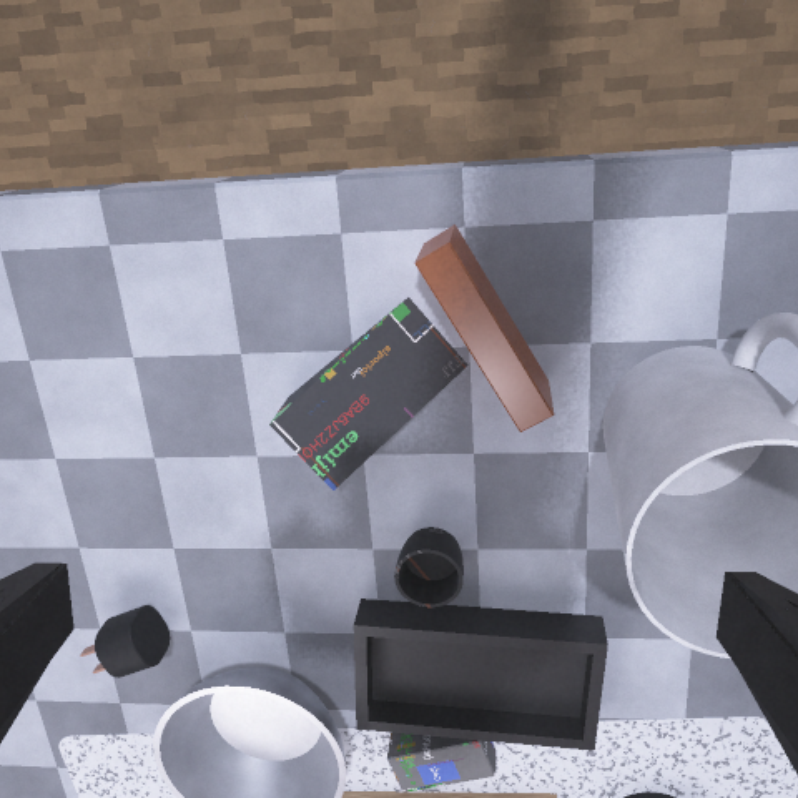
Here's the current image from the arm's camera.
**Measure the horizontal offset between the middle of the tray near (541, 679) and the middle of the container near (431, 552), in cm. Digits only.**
7.4

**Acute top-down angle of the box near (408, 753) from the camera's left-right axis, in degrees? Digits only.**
21

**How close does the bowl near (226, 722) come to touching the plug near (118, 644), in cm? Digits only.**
2.2

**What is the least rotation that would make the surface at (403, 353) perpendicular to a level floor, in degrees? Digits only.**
67

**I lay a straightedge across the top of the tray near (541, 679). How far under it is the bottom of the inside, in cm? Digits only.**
1.6

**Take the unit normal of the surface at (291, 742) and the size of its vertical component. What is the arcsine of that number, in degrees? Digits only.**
90

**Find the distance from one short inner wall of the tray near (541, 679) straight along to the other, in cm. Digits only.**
11.8

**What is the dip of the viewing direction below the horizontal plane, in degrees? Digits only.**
67

